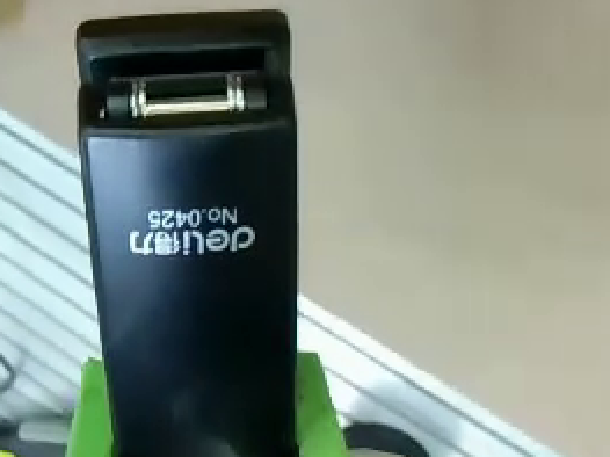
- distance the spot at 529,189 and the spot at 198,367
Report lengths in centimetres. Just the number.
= 22.1
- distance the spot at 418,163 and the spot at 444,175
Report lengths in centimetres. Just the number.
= 1.1
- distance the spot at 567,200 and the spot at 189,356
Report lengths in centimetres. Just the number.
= 22.5
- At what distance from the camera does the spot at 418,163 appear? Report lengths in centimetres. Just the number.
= 31.7
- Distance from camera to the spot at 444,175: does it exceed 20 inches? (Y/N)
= N.
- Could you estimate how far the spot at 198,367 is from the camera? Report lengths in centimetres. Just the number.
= 10.9
